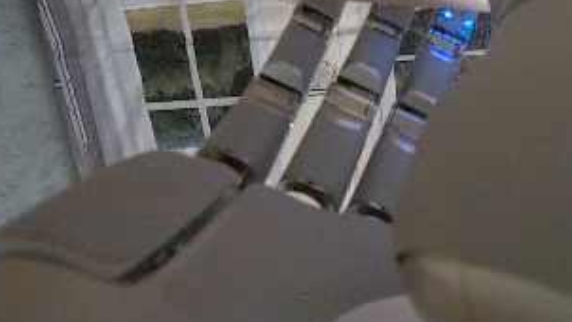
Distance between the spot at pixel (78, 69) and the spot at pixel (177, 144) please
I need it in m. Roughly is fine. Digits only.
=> 0.16
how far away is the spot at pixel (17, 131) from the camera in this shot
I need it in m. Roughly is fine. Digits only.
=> 0.72
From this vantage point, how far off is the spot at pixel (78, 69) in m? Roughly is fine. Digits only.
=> 0.68
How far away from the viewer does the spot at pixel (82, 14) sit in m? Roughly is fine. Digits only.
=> 0.65
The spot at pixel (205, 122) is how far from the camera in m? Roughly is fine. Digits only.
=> 0.65
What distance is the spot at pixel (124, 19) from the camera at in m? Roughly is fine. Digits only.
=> 0.64
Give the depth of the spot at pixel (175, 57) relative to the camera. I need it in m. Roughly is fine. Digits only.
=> 0.63
